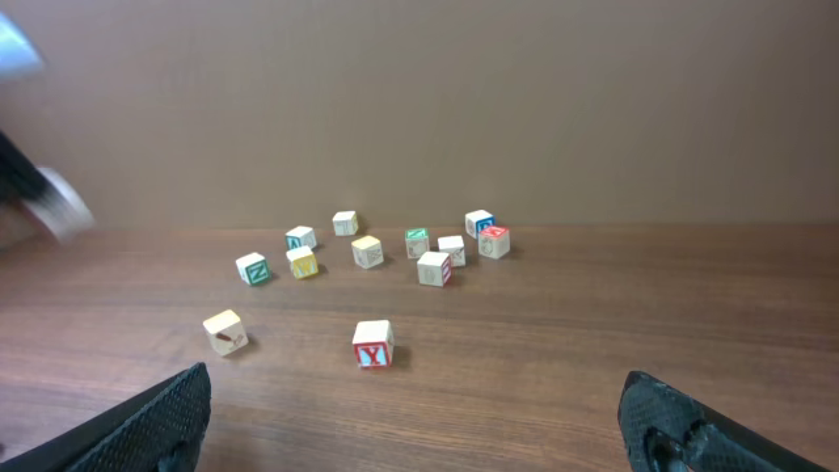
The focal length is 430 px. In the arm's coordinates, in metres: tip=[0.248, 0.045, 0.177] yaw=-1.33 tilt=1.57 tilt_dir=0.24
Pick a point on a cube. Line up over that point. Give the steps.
Cube: pixel (374, 333)
Going straight down, the gripper lands: below the image
Gap right in the image: about -0.058 m
Gap up in the image: about 0.240 m
Image right, in the arm's axes = (cos(yaw), sin(yaw)) = (cos(-1.33), sin(-1.33)) = (0.238, -0.971)
Image up, in the arm's axes = (-sin(yaw), cos(yaw)) = (0.971, 0.238)
Move = gap right * image right + gap up * image up = -0.058 * (0.238, -0.971) + 0.240 * (0.971, 0.238) = (0.219, 0.113) m
New position = tip + move = (0.248, 0.045) + (0.219, 0.113) = (0.467, 0.158) m
Length of the move = sqrt(0.219^2 + 0.113^2) = 0.246 m
Lined up already (within 0.02 m)? 0.246 >= 0.02, so no
